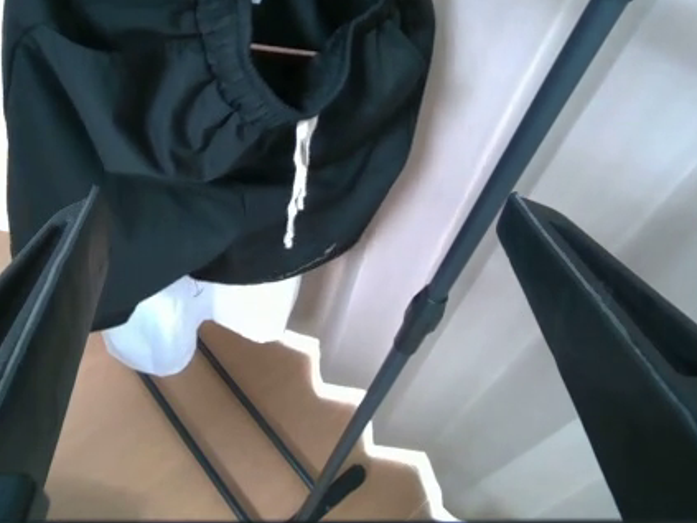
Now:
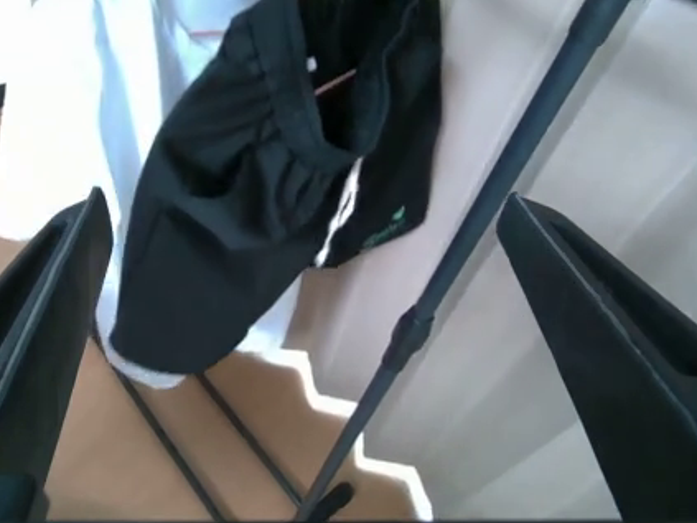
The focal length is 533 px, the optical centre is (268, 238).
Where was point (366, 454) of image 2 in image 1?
[375, 441]
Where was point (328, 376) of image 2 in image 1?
[334, 363]
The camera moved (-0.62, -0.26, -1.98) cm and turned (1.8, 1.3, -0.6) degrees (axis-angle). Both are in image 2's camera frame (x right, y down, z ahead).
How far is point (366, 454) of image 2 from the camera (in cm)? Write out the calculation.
In image 1: (375, 441)
Lens distortion: small
Corrected for the turn = (375, 441) rotated by (-1.8, -1.3, 0.6) degrees = (362, 461)
Shift in y = 461 - 454 = 7 px, too small to triangulate
Estimated depth ≈ 128.0 cm
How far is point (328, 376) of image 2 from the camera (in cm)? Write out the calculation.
In image 1: (334, 363)
Lens distortion: small
Corrected for the turn = (334, 363) rotated by (-1.8, -1.3, 0.6) degrees = (321, 381)
Shift in x = 321 - 328 = -7 px, too small to triangulate
Estimated depth ≈ 122.0 cm
